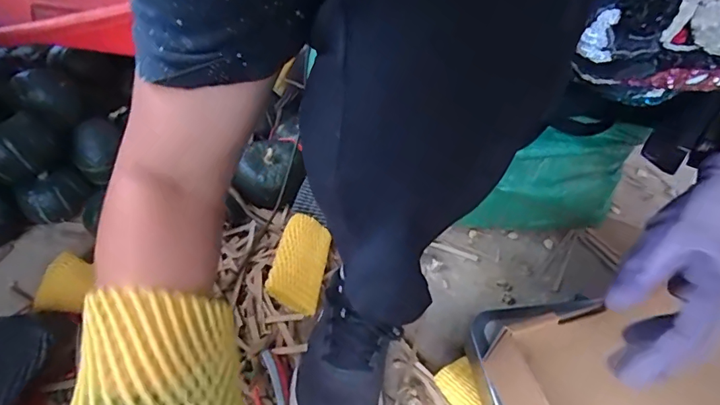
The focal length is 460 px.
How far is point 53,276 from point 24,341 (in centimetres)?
11.9

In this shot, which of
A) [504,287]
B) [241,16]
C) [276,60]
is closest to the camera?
[241,16]

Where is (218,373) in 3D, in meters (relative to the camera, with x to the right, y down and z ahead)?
(-0.104, 0.126, 0.335)

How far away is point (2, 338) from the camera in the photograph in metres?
0.41

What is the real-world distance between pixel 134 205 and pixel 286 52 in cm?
15.4

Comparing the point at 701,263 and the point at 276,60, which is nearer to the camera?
the point at 276,60

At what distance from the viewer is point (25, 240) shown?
57.1cm

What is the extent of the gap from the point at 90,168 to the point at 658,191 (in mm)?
880

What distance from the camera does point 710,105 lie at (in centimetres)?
34.6

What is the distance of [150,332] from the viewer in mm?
298

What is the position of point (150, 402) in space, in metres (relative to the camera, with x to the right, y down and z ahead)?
(-0.132, 0.125, 0.285)

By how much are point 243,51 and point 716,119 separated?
13.50 inches

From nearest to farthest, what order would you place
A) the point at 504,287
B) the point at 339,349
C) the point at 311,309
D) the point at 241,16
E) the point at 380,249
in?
the point at 241,16, the point at 380,249, the point at 339,349, the point at 311,309, the point at 504,287

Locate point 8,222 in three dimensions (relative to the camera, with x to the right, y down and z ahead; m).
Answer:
(-0.424, 0.025, 0.547)

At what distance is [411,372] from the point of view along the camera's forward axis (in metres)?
0.50

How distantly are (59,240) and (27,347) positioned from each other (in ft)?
0.71

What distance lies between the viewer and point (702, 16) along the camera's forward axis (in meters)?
0.25

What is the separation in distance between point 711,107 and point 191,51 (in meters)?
0.37

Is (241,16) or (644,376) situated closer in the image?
(241,16)

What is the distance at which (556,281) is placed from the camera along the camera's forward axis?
0.62m

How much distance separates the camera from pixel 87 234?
0.58m

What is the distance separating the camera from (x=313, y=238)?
0.58m

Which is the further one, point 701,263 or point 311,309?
point 311,309
